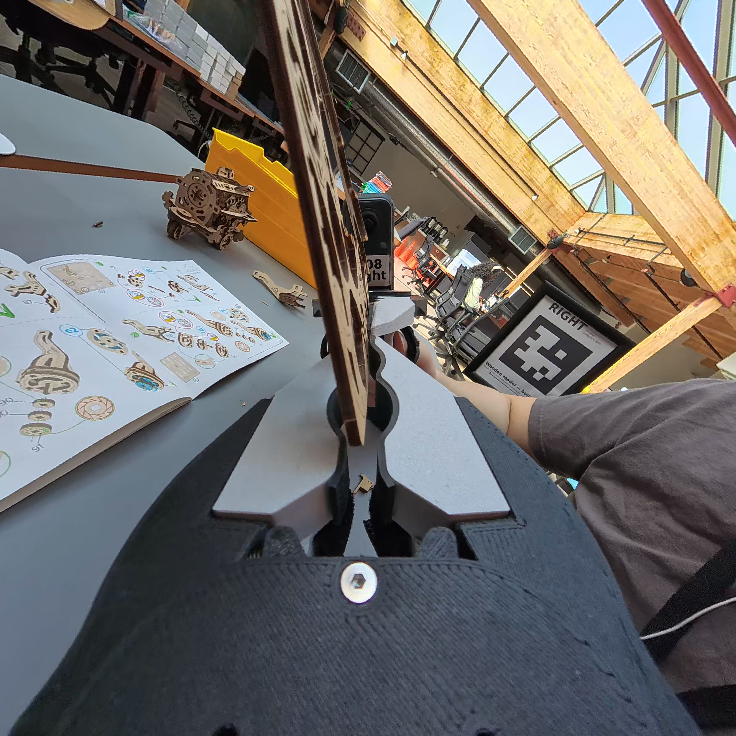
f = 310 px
point (733,592) camera range: 229 millimeters
camera depth of the grey table seen at (79,199): 295 millimeters
distance between the open instruction booklet seen at (119,338) and point (733,256): 6120 millimeters
depth separation the open instruction booklet seen at (119,338) to the part-built wooden model seen at (209,207): 139 millimeters
point (728,18) camera depth: 3606 millimeters
range delta point (733,256) minus point (106,333): 3650 millimeters
point (457,463) depth estimate: 75 millimeters
dist the part-built wooden model seen at (209,207) to the grey table seen at (79,199): 112 millimeters
